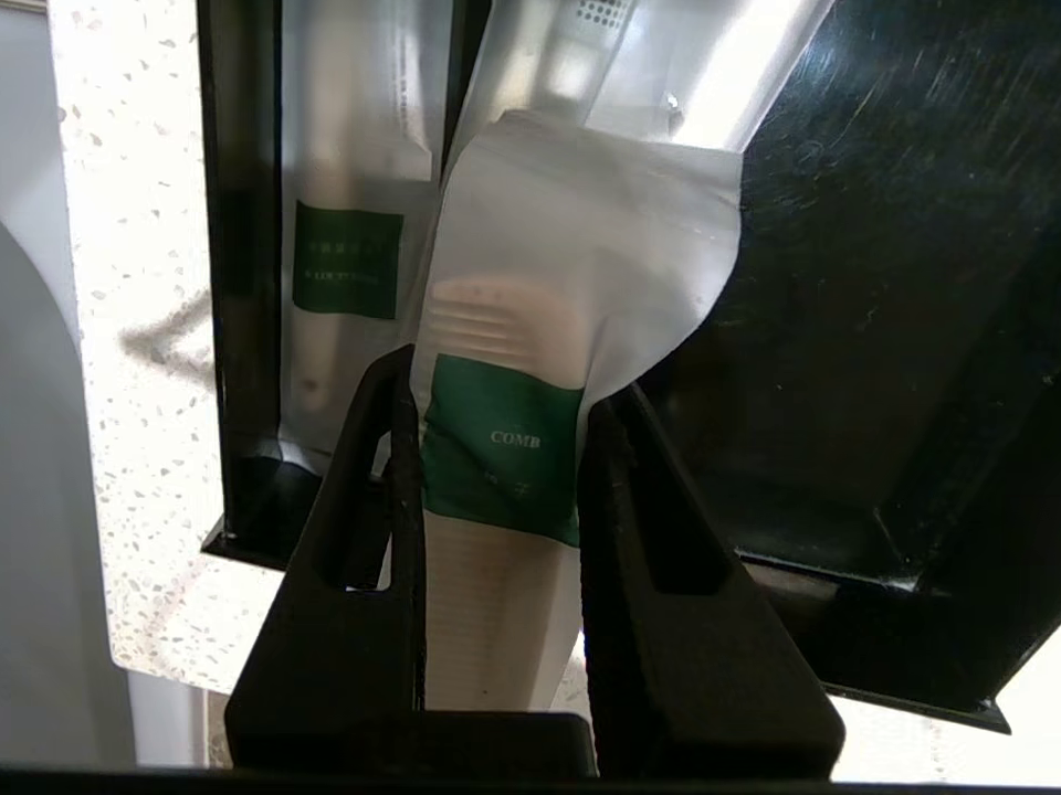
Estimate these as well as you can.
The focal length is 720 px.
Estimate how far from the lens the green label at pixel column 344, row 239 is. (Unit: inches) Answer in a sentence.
The range from the camera to the green label at pixel column 344, row 239 is 6.9 in.
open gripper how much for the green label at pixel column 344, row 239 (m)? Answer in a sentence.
In reality, the green label at pixel column 344, row 239 is 0.025 m wide.
